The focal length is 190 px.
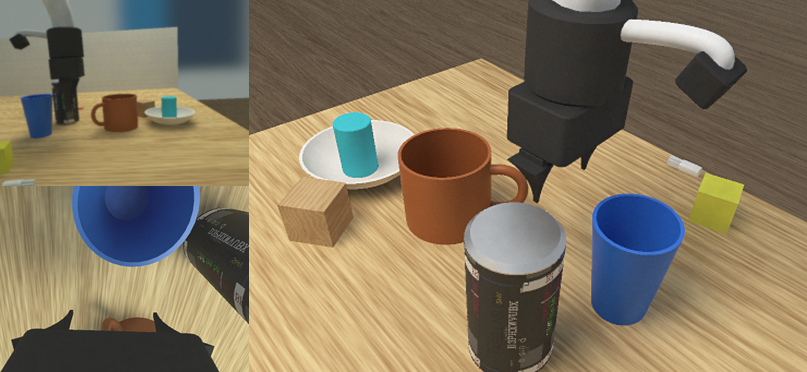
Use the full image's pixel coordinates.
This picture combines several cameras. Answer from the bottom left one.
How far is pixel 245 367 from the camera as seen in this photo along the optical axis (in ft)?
1.00

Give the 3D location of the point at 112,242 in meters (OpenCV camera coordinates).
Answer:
(-0.009, -0.027, 0.136)

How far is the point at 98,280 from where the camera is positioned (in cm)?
22.7

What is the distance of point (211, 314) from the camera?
0.839 feet

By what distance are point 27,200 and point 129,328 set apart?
182 millimetres

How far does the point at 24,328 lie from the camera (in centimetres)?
25.6

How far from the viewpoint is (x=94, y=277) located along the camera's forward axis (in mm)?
224

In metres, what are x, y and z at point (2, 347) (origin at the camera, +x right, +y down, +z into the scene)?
(-0.181, 0.103, 0.271)

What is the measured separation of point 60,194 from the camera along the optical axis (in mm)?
181

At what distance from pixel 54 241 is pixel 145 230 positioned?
0.343 feet

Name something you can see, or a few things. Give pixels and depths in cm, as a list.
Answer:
- cup [135,203]: 18.5 cm
- can [241,264]: 11.6 cm

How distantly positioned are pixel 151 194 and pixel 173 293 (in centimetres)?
12.2

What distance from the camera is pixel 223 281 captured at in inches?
5.19

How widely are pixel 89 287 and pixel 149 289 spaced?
0.07 m

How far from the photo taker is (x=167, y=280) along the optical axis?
23.0cm
